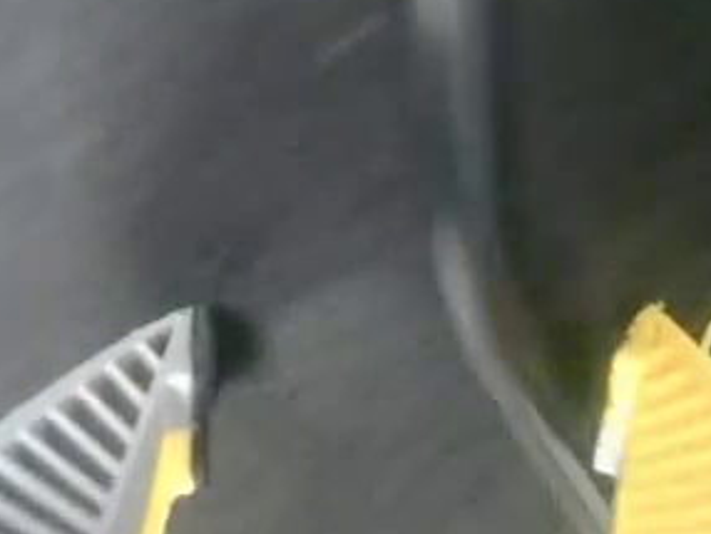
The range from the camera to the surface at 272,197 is twelve centimetres.
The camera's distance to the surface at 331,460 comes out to fourteen centimetres.
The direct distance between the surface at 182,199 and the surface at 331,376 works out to three centimetres.
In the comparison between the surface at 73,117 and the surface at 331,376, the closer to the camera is the surface at 73,117.
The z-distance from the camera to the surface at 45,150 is eleven centimetres.
